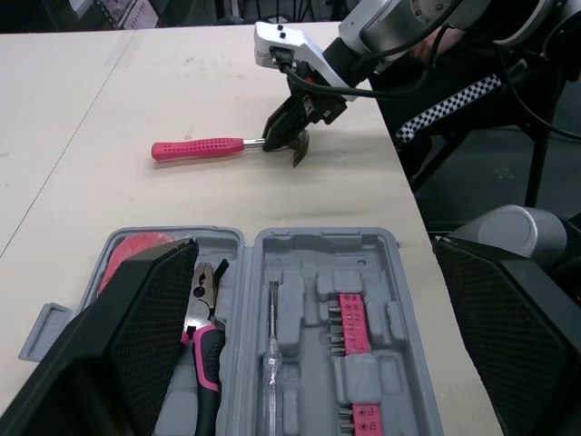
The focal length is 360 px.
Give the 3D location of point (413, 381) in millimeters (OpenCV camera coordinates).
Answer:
(81, 111, 238)

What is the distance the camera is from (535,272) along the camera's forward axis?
0.233 ft

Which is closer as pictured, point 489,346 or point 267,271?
point 489,346

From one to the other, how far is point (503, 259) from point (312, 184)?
32.9 cm

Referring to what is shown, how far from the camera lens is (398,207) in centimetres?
37.2

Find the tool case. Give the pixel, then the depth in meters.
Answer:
(304, 291), 0.292 meters

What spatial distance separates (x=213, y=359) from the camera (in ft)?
0.804

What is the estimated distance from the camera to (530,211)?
39.0 cm

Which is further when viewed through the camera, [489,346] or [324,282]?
[324,282]

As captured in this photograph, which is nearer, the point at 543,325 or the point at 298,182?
the point at 543,325

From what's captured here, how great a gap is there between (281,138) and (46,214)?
269 millimetres

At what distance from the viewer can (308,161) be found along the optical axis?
426 millimetres

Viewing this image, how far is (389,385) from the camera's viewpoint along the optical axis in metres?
0.245

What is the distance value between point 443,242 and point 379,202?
0.285m

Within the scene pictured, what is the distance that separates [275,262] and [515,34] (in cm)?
28.8

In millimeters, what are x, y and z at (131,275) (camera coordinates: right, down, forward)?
(-32, 12, 71)

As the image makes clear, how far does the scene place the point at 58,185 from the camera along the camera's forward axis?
0.414 m

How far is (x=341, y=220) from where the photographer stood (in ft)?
1.187
